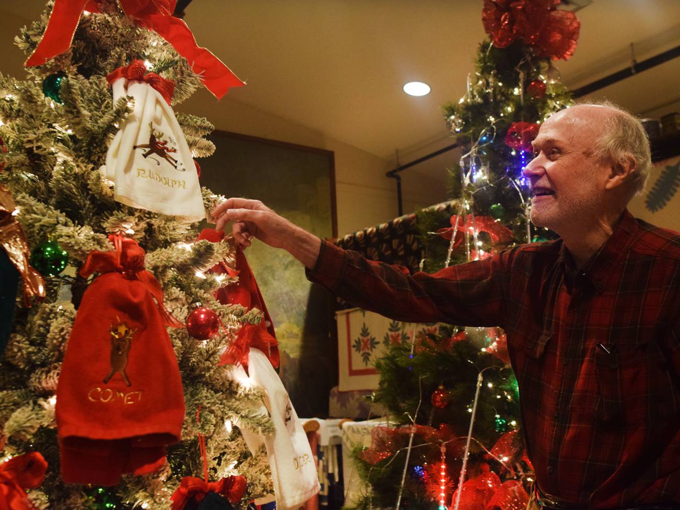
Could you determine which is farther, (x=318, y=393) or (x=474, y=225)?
(x=318, y=393)

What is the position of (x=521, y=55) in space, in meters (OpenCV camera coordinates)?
(0.80, -0.87, 2.53)

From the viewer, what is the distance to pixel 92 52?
142cm

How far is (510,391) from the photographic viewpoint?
7.05ft

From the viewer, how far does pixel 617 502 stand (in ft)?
3.68

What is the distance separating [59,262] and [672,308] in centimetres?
121

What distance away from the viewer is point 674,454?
3.67 feet

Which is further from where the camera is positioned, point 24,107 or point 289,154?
point 289,154

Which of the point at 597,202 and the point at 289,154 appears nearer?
the point at 597,202

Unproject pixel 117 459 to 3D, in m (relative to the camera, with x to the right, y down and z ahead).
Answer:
(-0.38, 0.35, 0.99)

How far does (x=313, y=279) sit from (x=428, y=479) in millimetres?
1207

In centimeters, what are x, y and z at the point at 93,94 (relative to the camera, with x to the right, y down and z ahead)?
(-53, -34, 124)

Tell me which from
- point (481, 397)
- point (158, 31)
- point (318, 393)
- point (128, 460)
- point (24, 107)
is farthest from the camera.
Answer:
point (318, 393)

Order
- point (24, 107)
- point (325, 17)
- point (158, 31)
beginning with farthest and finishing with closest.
point (325, 17) > point (158, 31) > point (24, 107)

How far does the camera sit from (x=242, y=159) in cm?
463

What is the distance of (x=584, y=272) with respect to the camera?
1283mm

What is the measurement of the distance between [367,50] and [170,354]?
3.36 meters

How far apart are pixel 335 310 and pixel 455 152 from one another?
180cm

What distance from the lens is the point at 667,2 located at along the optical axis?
3335 millimetres

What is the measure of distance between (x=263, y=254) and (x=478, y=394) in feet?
9.15

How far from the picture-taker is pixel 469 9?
3.49 metres

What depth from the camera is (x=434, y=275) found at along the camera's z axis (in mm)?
1496

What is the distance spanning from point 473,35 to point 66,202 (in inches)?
124
